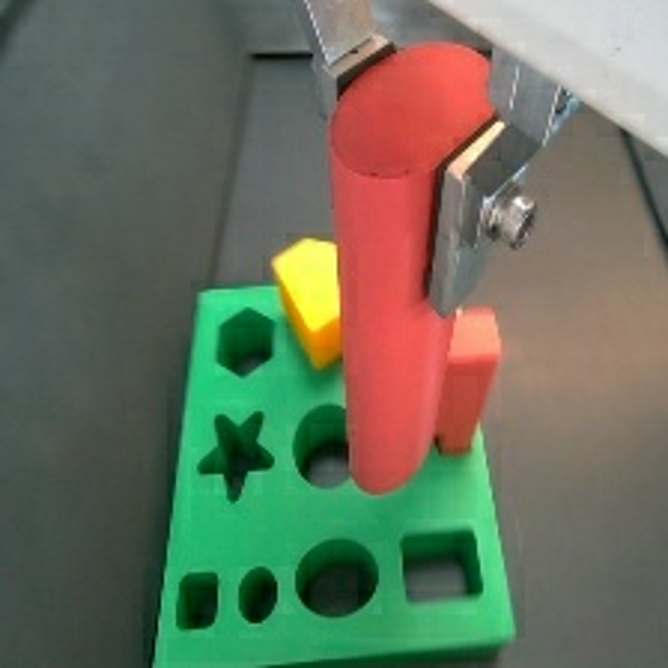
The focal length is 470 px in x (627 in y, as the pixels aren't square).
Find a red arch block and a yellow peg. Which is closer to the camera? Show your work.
Red arch block: at (469, 380), depth ≈ 28.5 cm
Yellow peg: at (311, 299), depth ≈ 35.2 cm
Depths: 28.5 < 35.2
Closer: red arch block
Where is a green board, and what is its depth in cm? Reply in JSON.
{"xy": [284, 651], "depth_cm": 29.4}
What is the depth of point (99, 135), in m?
0.42
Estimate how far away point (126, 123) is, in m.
0.45
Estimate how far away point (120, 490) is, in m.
0.35
